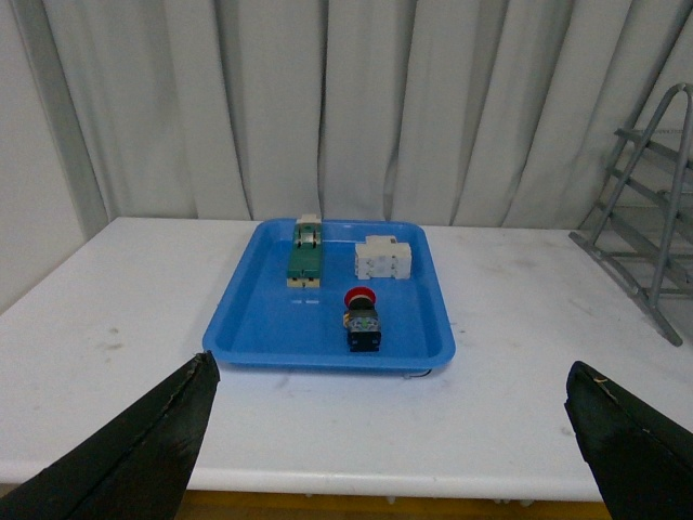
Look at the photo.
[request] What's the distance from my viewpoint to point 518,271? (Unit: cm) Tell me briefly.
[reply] Looks like 63.9 cm.
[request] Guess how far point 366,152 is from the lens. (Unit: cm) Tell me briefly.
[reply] Maybe 67.2 cm.
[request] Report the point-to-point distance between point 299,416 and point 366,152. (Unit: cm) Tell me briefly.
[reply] Around 42.1 cm.
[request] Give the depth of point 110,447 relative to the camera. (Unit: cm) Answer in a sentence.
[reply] Point 110,447 sits about 6.8 cm away.
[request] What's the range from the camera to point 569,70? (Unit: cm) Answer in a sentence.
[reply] Point 569,70 sits about 59.1 cm away.
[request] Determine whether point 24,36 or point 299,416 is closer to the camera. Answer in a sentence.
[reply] Point 299,416 is the nearer one.
